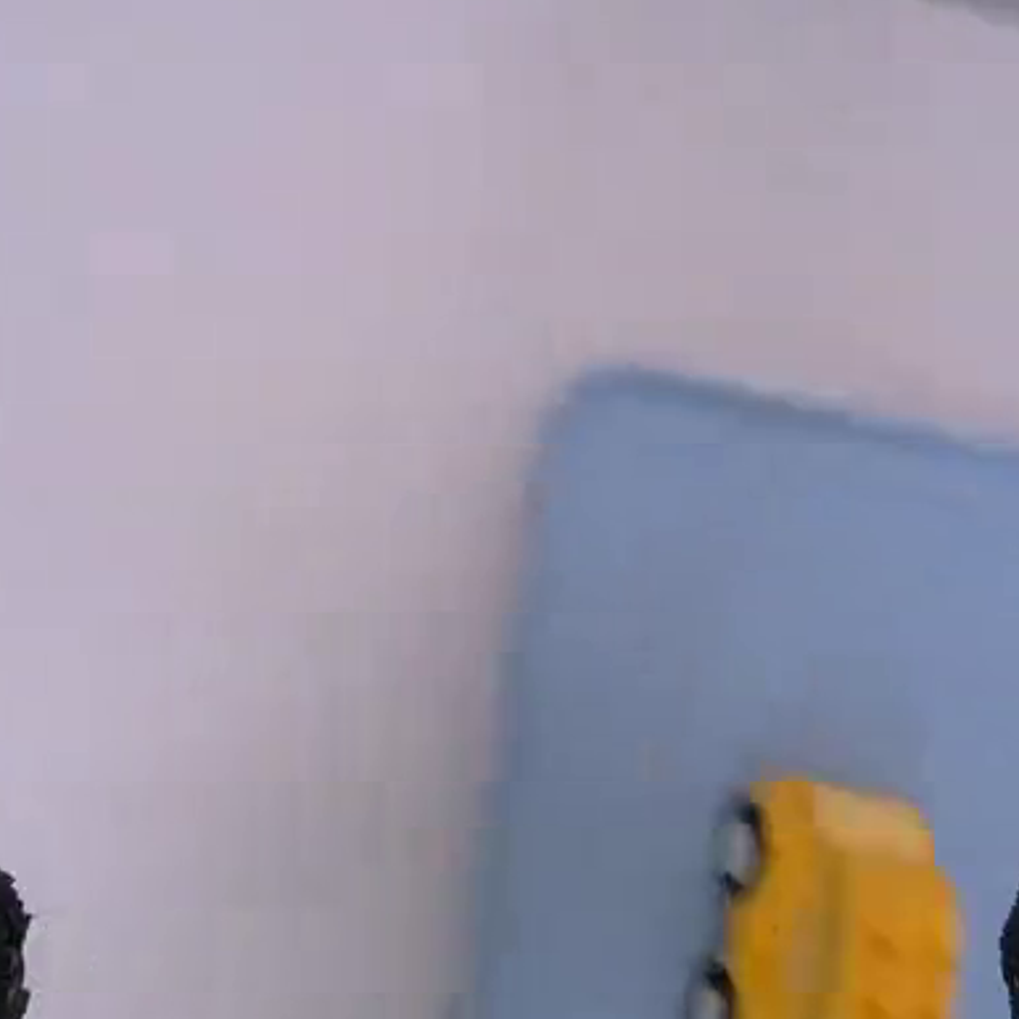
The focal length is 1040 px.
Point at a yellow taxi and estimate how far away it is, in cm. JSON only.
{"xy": [848, 959], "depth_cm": 26.9}
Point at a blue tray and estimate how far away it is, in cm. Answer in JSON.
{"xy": [645, 500], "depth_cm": 34.8}
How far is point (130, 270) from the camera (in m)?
0.327
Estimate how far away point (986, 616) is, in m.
0.371
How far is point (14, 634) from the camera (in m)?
0.298
